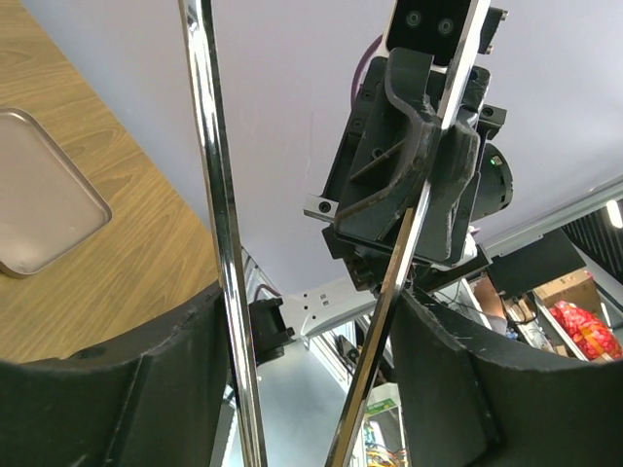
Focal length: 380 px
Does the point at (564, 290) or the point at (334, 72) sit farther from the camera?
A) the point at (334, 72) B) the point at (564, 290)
B)
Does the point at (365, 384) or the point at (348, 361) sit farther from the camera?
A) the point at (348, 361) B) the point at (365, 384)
A)
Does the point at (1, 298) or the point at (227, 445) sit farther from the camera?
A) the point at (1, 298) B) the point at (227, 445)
B)
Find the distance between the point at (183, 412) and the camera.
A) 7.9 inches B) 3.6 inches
B)
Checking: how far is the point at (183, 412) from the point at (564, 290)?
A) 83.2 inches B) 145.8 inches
B)
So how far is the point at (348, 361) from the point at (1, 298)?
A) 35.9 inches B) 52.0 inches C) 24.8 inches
A)
